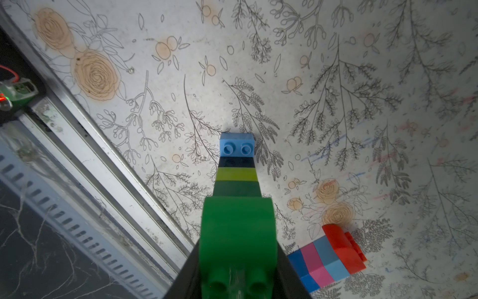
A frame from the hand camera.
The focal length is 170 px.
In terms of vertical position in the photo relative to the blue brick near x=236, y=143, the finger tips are further down.
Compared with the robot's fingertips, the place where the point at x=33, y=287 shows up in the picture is lower.
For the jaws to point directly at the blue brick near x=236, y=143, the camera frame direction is up.
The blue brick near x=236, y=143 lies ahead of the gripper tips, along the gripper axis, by 2.9 inches.
